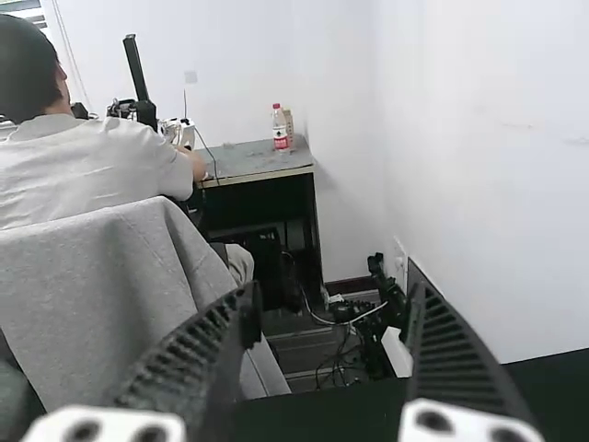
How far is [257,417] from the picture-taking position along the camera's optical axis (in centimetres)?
48.2

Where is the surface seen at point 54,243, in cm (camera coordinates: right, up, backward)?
(-30.1, -3.4, -53.6)

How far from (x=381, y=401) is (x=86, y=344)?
1.290 feet

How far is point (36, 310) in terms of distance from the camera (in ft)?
1.791

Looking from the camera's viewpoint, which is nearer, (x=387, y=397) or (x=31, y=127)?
(x=387, y=397)

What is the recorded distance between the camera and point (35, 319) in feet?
1.797

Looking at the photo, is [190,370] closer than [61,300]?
Yes

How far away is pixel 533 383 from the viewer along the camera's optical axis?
0.468 metres

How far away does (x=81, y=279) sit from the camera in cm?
55.0

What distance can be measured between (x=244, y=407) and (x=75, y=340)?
251 mm

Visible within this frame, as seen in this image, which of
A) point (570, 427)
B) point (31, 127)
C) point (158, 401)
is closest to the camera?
point (158, 401)

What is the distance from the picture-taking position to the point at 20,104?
0.770 metres

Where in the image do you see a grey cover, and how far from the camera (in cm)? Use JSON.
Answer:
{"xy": [101, 286], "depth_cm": 55.9}

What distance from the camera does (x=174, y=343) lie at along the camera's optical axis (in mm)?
98

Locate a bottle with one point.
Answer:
(279,126)

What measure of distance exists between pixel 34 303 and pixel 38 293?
0.015m

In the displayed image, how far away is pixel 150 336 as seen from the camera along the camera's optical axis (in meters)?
0.604

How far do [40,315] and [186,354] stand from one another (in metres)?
0.554

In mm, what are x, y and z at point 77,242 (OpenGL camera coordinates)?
(-274, -33, -540)
